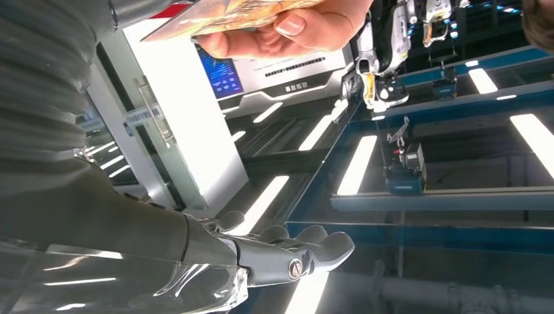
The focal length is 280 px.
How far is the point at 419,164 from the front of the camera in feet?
6.534

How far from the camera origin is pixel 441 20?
3.230m

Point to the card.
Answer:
(228, 16)

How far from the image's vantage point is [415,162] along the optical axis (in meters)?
2.004

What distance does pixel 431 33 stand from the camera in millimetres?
3329

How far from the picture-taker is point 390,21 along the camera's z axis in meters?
1.708

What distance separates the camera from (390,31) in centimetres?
171.1

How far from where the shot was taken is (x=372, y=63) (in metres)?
1.717

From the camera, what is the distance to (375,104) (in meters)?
2.026
